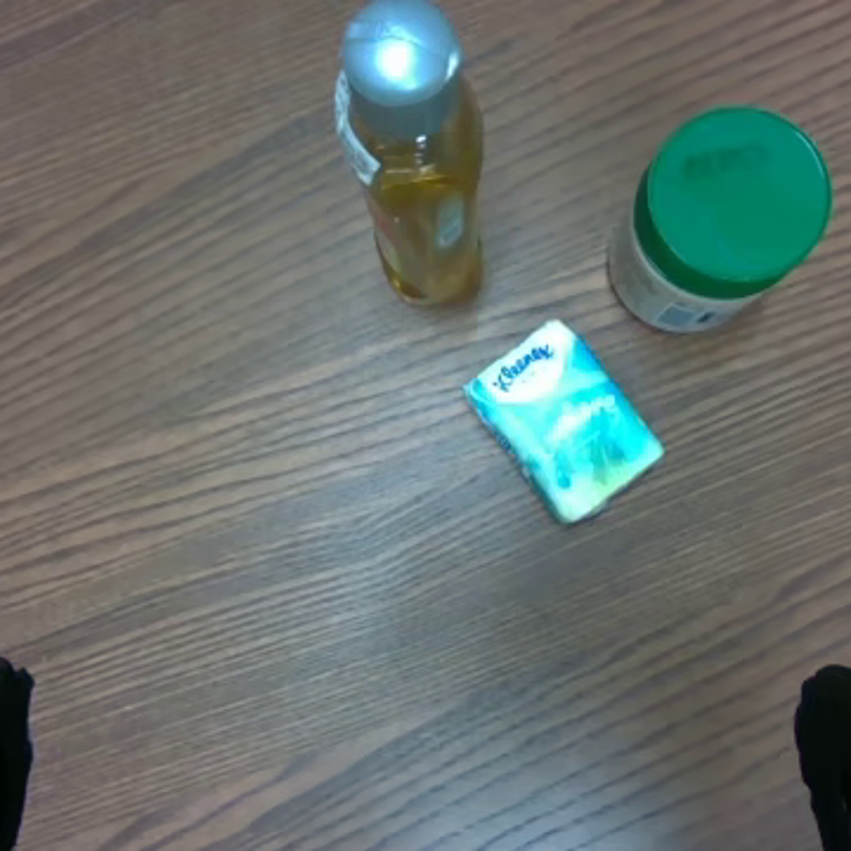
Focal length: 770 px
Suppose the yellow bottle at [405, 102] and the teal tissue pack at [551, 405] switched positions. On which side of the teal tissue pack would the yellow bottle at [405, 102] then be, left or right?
right
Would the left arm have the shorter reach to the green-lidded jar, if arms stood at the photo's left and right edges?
no
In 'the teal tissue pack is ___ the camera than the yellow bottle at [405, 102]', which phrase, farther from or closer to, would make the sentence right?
farther from
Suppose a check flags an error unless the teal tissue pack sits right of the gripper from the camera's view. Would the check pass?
yes
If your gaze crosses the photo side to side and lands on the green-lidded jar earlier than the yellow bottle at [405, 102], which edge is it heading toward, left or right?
left
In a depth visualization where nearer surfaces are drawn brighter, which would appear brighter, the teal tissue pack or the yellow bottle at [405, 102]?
the yellow bottle
